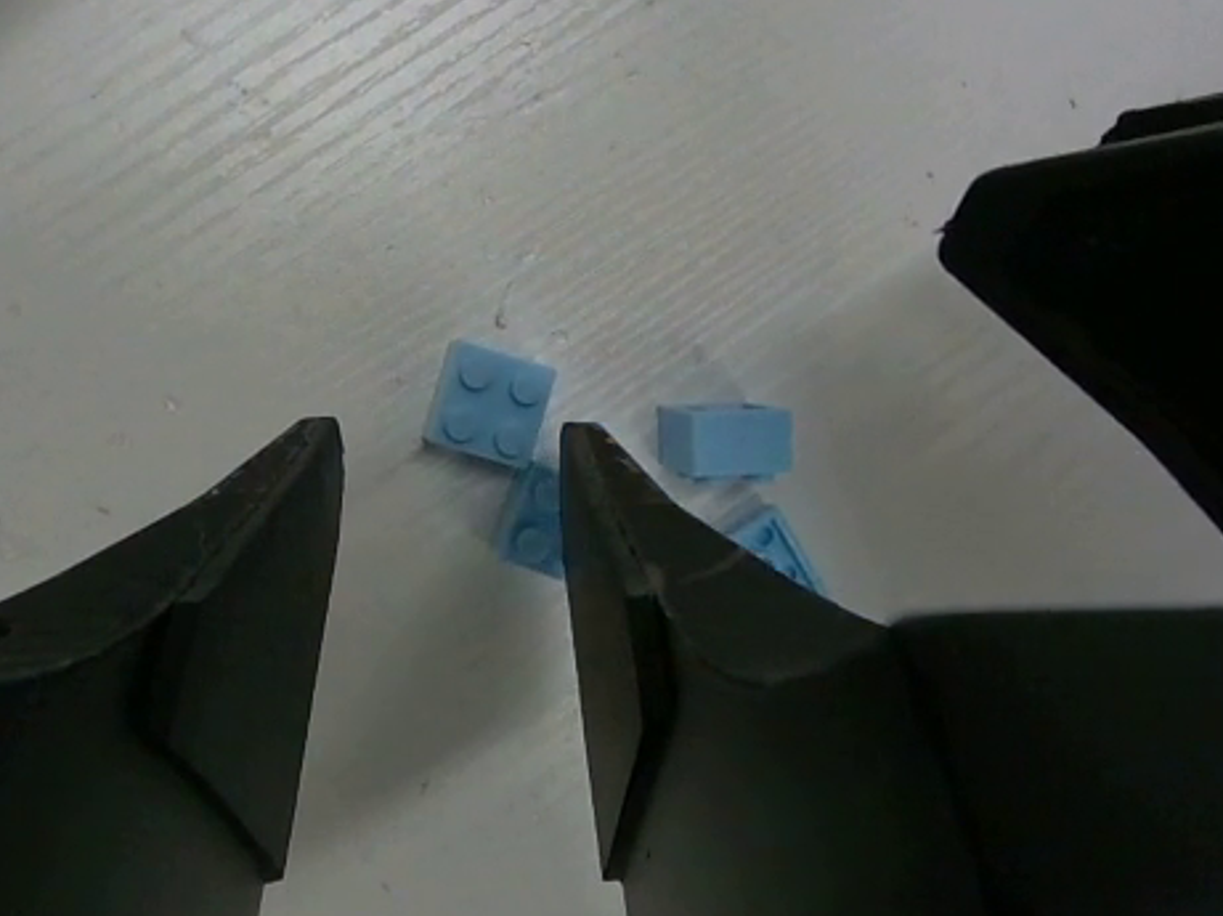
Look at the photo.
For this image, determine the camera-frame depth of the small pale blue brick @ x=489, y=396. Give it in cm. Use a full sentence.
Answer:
The estimated depth of the small pale blue brick @ x=489, y=396 from the camera is 15.7cm.
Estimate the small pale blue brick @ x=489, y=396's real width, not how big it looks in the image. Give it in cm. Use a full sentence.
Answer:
The breadth of the small pale blue brick @ x=489, y=396 is about 1.7cm.
